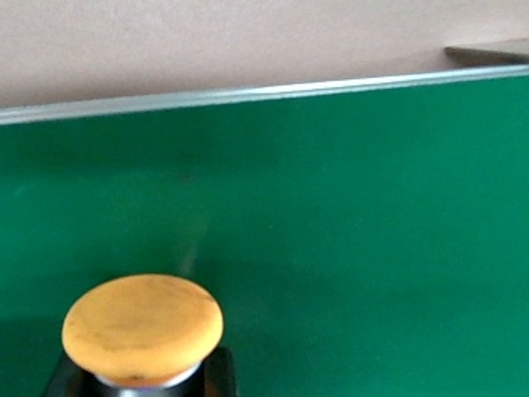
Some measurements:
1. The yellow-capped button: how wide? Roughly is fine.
4 cm
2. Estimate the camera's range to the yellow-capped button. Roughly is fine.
14 cm
